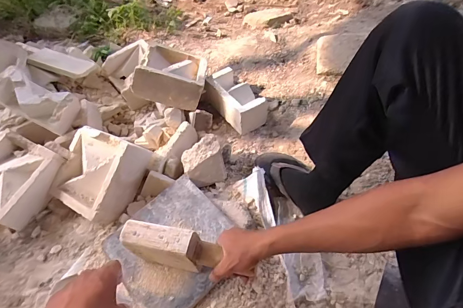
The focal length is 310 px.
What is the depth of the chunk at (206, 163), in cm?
81.6
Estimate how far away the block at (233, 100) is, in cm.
98.7
